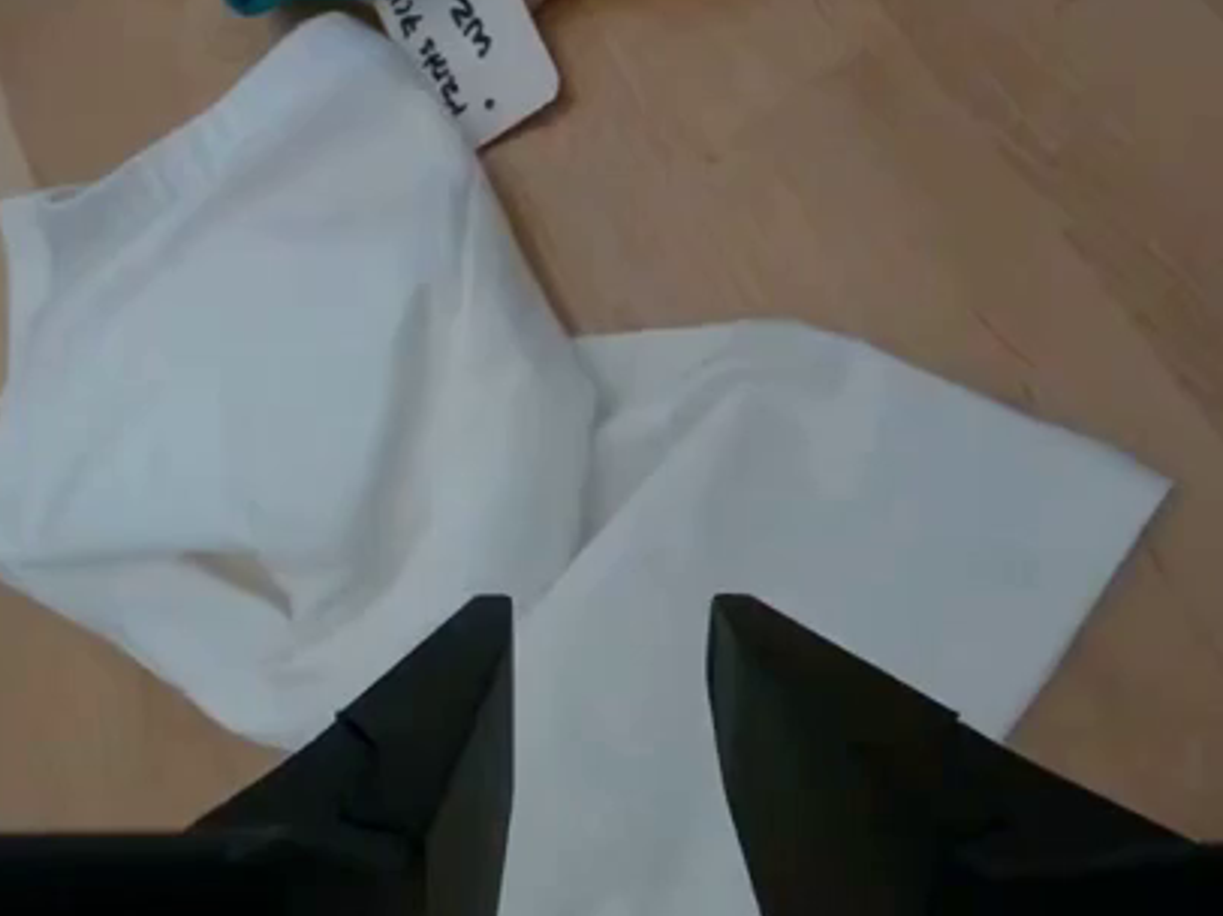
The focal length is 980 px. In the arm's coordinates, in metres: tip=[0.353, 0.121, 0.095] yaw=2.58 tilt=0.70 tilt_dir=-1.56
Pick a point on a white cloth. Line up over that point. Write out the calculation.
White cloth: at (311, 447)
Spot straight below the gripper: (775, 657)
Error right in the image ≈ -0.089 m
Error up in the image ≈ 0.044 m
Image right, in the arm's axes = (cos(yaw), sin(yaw)) = (cos(2.58), sin(2.58)) = (-0.846, 0.533)
Image up, in the arm's axes = (-sin(yaw), cos(yaw)) = (-0.533, -0.846)
Move = error right × image right + error up × image up = -0.089 × (-0.846, 0.533) + 0.044 × (-0.533, -0.846) = (0.052, -0.085) m
Target = tip + move = (0.353, 0.121) + (0.052, -0.085) = (0.405, 0.036) m
Length of the move = √(0.052² + (-0.085)²) = 0.100 m
Lined up before moving (within 0.02 m)? 0.100 ≥ 0.02, so no
